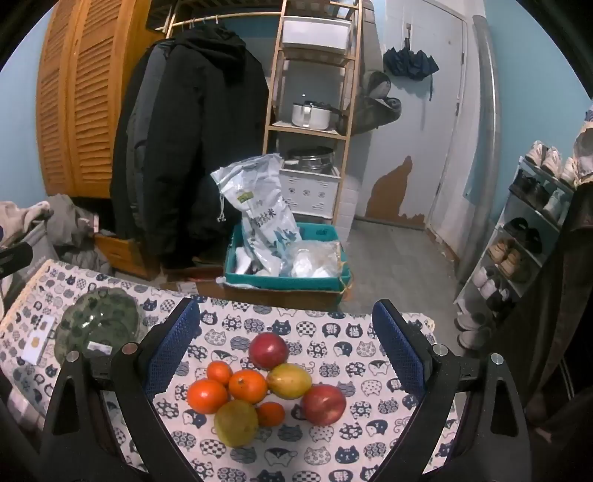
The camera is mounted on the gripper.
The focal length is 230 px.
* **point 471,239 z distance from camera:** 1.109 m
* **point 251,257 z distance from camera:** 0.699 m
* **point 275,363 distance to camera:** 0.343 m
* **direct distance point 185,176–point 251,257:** 0.318 m
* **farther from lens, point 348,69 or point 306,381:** point 348,69
